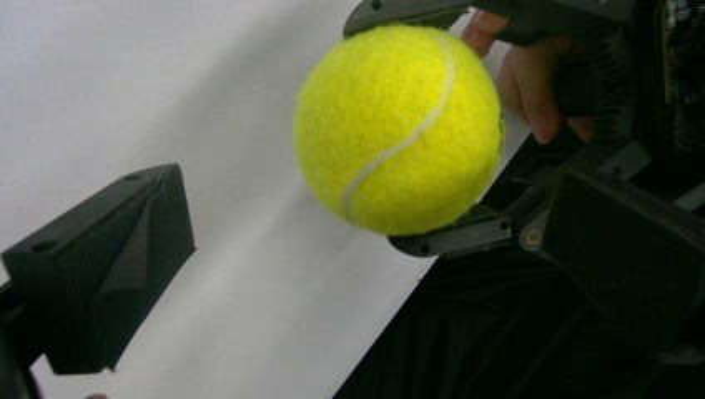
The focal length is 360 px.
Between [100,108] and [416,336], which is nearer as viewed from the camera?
[100,108]

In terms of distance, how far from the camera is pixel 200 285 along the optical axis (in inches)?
7.45

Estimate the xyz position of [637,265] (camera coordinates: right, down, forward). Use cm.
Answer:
(5.3, 1.2, 6.6)

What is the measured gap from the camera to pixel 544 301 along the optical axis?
29.9 centimetres

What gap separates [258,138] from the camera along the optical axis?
0.625 ft

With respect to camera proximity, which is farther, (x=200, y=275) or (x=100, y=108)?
(x=200, y=275)

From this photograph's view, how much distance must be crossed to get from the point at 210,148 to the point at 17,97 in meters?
0.08

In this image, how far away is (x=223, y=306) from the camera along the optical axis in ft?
0.64

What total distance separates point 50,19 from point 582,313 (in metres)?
0.38

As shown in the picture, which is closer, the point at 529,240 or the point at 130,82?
the point at 529,240

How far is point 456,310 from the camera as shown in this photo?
0.31m

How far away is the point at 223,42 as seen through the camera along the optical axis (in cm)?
17.8

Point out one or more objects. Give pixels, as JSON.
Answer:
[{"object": "ball", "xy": [399, 128]}]

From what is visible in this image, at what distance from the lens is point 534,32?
126mm

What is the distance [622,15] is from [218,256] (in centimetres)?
19.4

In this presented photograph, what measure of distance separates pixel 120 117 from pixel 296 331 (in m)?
0.14

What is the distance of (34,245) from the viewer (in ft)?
0.16

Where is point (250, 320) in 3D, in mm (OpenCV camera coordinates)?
(-57, 67, 201)
